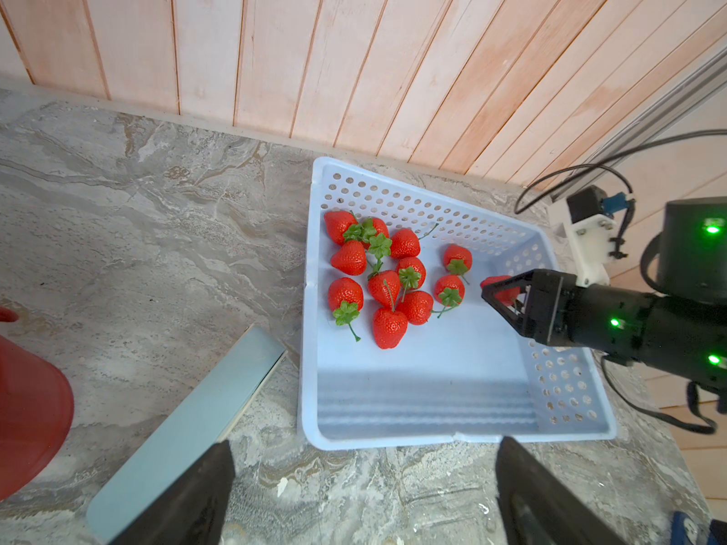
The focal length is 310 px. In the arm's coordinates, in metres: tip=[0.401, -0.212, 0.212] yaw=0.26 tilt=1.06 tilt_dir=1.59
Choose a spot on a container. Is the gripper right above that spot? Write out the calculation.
Container: pixel (469, 383)
Going straight down, the gripper lands at: (267, 466)
Offset right in the image ~ 0.222 m
Offset up in the image ~ 0.083 m
Image right, in the arm's axes = (cos(yaw), sin(yaw)) = (cos(0.26), sin(0.26)) = (0.966, 0.257)
Image up, in the arm's axes = (-sin(yaw), cos(yaw)) = (-0.257, 0.966)
Move = offset right * image right + offset up * image up = 0.222 * (0.966, 0.257) + 0.083 * (-0.257, 0.966) = (0.193, 0.137) m
New position = tip + move = (0.401, -0.212) + (0.193, 0.137) = (0.594, -0.075) m
Distance to move = sqrt(0.193**2 + 0.137**2) = 0.237 m
Lined up (within 0.02 m)? 0.237 >= 0.02, so no
